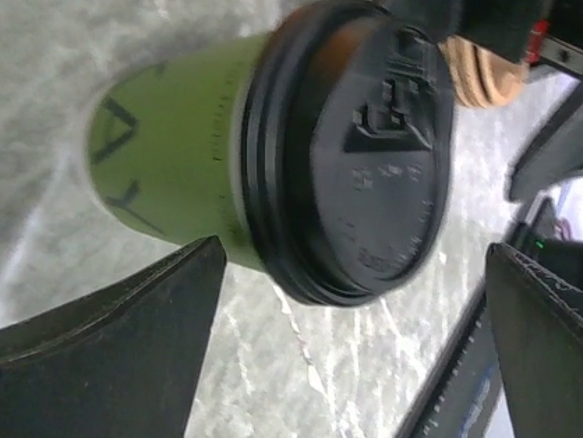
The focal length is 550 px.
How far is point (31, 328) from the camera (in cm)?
8.5
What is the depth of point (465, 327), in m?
0.52
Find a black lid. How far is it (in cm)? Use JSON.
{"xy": [349, 108], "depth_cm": 14.0}
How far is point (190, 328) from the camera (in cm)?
12.4
